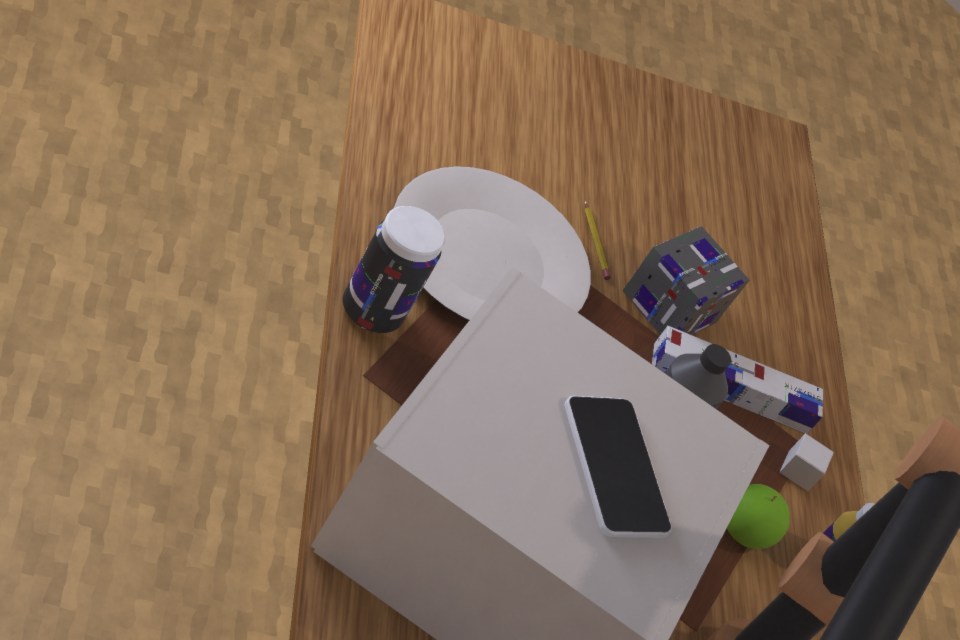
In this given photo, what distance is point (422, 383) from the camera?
5.062ft

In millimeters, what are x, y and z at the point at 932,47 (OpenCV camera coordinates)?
(1185, -714, 4453)

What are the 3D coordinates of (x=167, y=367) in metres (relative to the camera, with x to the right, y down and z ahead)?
(-0.526, 0.080, 2.859)

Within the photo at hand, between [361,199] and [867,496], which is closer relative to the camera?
[361,199]

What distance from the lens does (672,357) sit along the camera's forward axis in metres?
1.904

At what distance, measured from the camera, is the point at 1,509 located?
2.575 meters

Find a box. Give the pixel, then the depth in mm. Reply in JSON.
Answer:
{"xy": [685, 283], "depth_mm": 1914}

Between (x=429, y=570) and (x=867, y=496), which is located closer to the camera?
(x=429, y=570)

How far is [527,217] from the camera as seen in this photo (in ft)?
6.533

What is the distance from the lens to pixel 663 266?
6.332ft

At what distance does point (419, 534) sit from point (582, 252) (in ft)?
1.837

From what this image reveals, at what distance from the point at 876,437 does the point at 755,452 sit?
186.0 cm

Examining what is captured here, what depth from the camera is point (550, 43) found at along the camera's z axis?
88.02 inches

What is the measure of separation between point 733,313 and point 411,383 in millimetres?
467

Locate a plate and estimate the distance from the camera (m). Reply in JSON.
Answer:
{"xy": [496, 238], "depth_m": 1.957}

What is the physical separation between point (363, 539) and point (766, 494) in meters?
0.468

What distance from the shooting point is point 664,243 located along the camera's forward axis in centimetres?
194.2

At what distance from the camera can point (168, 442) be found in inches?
108.93

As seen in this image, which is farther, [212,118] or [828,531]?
[212,118]
